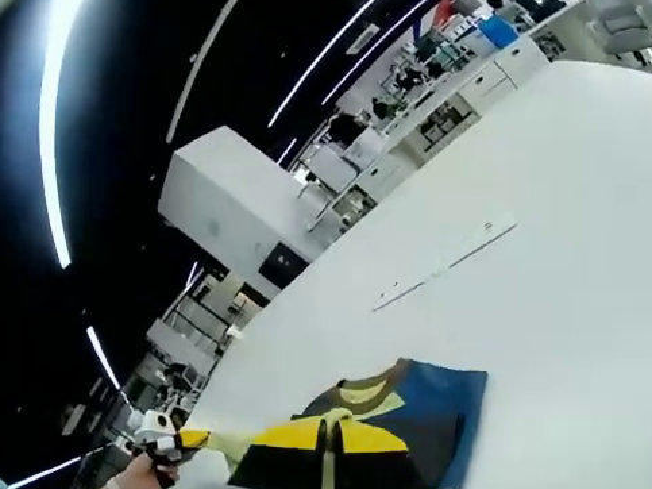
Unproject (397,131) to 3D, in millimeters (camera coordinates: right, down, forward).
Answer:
(668, -1086, 2510)

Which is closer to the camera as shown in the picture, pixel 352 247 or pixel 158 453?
pixel 158 453

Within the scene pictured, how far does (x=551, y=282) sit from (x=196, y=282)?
621.9cm

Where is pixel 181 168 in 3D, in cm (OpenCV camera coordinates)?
(-155.3, -87.9, 275.9)

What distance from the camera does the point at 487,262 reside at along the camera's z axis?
32.2 cm

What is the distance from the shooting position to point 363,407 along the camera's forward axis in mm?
305

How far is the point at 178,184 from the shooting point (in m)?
2.90

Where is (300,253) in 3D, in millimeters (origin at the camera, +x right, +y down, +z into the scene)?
(-256, 88, 2864)

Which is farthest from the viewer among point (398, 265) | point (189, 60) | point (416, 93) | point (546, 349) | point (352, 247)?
point (416, 93)

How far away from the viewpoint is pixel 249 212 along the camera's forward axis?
2.80 metres

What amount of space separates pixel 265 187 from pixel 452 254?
2909 millimetres

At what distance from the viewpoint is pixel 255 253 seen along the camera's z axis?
303.8 cm

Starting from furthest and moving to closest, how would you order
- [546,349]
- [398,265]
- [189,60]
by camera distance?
[189,60], [398,265], [546,349]

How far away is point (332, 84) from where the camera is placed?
571.0 cm

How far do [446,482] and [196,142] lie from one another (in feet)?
11.41

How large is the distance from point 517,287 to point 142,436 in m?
0.59

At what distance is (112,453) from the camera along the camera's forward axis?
3.46 metres

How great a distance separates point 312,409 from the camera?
1.290 feet

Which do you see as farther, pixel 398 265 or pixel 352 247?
pixel 352 247

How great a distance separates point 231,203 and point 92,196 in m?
1.56

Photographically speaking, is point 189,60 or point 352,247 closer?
point 352,247

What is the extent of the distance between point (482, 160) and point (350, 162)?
1.92 metres

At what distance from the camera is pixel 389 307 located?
18.03 inches
